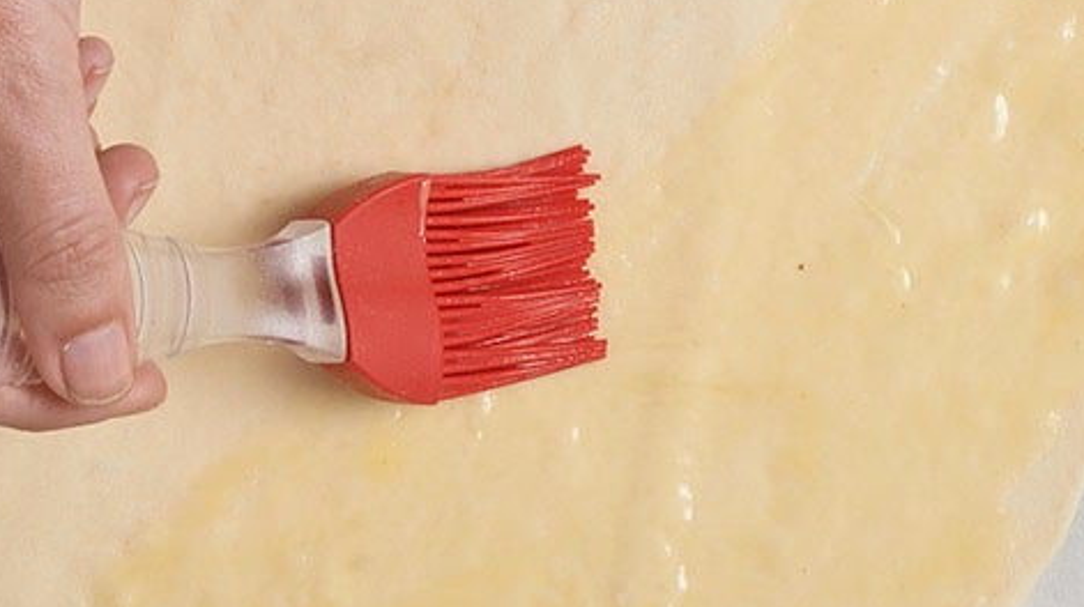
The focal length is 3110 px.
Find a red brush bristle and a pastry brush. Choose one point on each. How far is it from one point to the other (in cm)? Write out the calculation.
Red brush bristle: at (468, 277), depth ≈ 64.9 cm
Pastry brush: at (293, 288), depth ≈ 64.1 cm
Gap in the image plane ≈ 3.6 cm
Depth gap = 64.9 - 64.1 = 0.8 cm
Total distance = sqrt(gap in the image plane^2 + depth gap^2) = sqrt(3.6^2 + 0.8^2) = 3.7 cm
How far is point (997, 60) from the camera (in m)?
0.686
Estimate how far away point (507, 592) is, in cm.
67.2
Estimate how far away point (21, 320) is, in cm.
57.7
